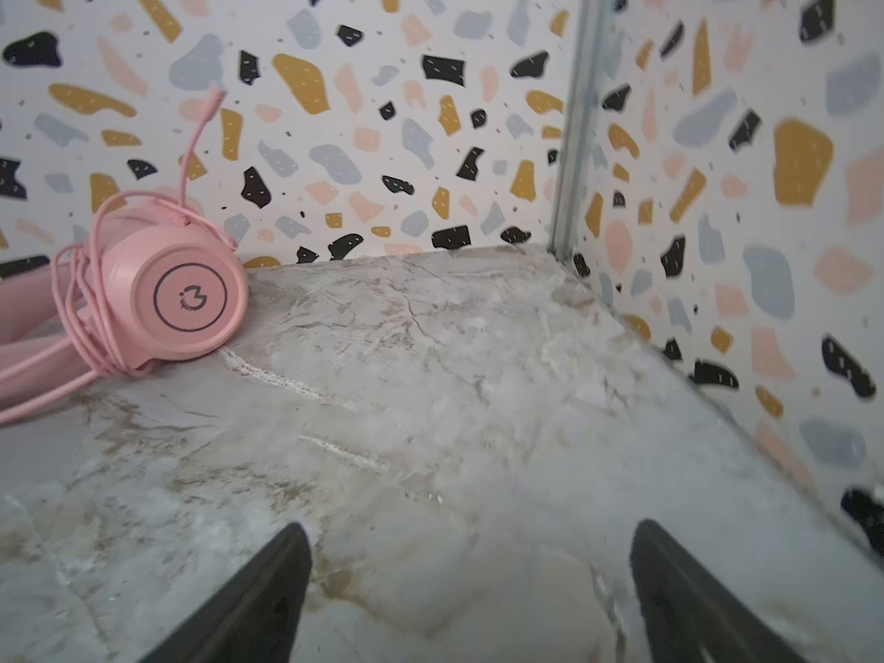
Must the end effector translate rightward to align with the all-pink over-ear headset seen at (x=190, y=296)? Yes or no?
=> no
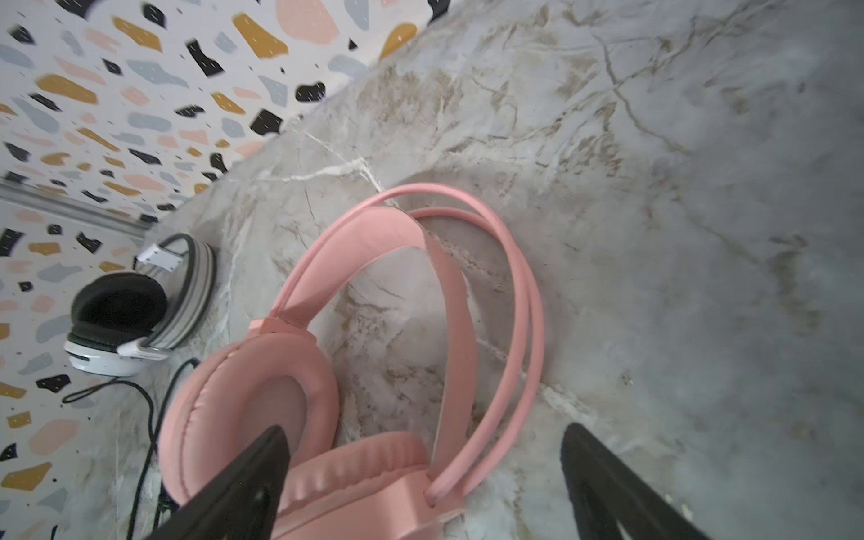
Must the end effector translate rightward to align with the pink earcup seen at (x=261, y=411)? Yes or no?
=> no
